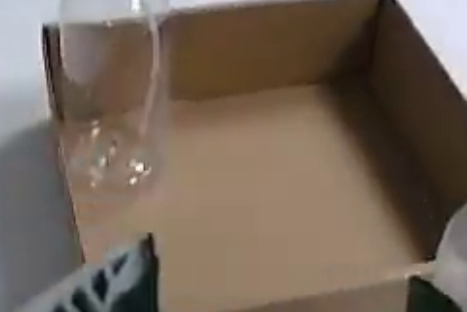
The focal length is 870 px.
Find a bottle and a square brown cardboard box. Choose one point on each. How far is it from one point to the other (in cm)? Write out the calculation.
Bottle: pixel (117, 4), depth ≈ 31.2 cm
Square brown cardboard box: pixel (328, 150), depth ≈ 40.5 cm
Offset in the image plane ≈ 10.4 cm
Depth offset = 40.5 − 31.2 = 9.3 cm
Distance = √(offset in the image plane² + depth offset²) = √(10.4² + 9.3²) = 14.0 cm
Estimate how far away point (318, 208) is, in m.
0.38
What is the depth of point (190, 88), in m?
0.41
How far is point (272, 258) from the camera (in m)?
0.35
